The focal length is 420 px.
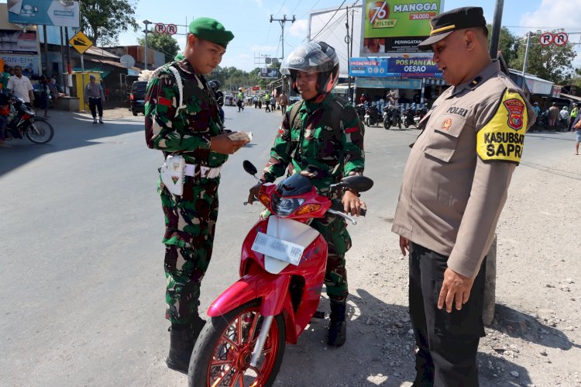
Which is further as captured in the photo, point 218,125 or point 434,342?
point 218,125

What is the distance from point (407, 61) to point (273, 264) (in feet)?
86.4

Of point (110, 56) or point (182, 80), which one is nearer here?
point (182, 80)

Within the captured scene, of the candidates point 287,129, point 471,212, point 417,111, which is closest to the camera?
point 471,212

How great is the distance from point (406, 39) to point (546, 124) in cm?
1043

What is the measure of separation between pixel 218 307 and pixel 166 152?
931 mm

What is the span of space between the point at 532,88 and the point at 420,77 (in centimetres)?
1043

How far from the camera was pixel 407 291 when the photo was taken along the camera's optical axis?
137 inches

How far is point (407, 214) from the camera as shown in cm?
197

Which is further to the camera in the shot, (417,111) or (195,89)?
(417,111)

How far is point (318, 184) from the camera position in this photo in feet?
8.43

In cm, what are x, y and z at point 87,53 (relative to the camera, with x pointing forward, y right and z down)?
(2958, -1430, -986)

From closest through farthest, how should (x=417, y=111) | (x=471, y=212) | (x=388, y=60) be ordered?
(x=471, y=212) < (x=417, y=111) < (x=388, y=60)

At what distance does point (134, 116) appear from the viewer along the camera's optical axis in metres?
19.8

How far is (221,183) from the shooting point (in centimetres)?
680

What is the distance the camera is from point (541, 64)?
42.2m

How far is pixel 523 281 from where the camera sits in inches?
146

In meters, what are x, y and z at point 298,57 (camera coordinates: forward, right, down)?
(2.40, 0.05, -0.78)

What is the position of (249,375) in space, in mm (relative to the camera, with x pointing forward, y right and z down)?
(2402, -237, 1040)

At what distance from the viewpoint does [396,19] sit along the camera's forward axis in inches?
1102

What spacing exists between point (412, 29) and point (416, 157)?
28.7 m

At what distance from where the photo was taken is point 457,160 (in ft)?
5.51

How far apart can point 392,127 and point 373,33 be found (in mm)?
10916
